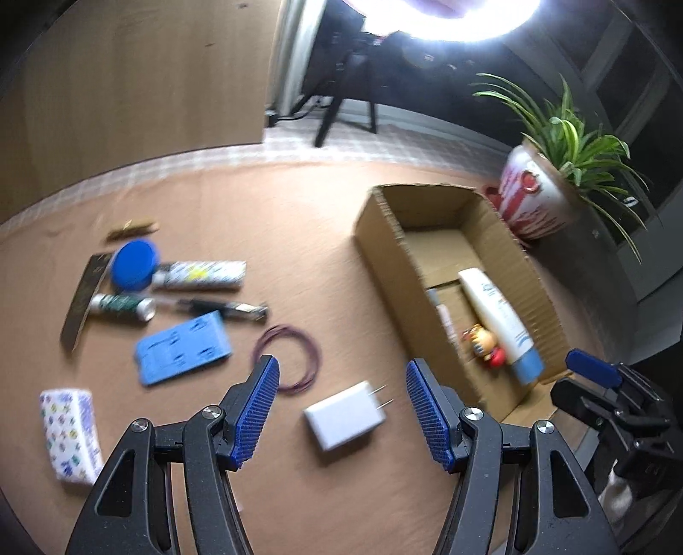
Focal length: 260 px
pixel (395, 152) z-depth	41.0 cm
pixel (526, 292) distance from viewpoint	25.9 cm
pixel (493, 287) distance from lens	26.1 cm
